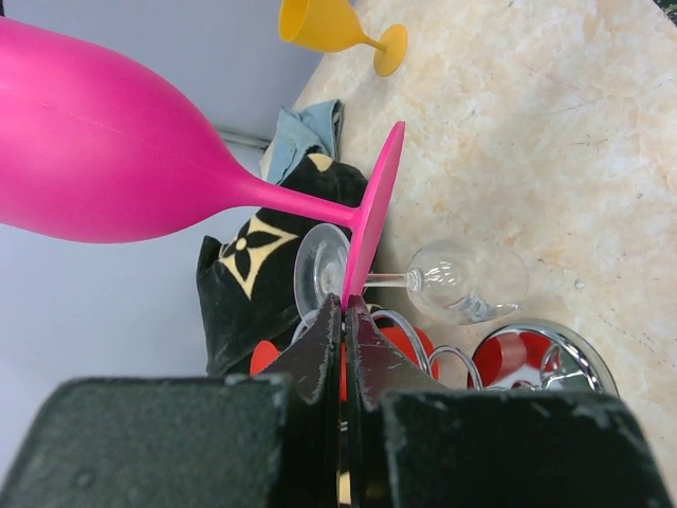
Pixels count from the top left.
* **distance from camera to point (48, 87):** 122 mm
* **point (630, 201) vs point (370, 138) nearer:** point (630, 201)
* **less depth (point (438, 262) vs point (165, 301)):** point (438, 262)
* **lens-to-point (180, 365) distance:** 692 mm
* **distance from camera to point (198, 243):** 820 mm
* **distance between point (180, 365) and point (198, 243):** 244 mm
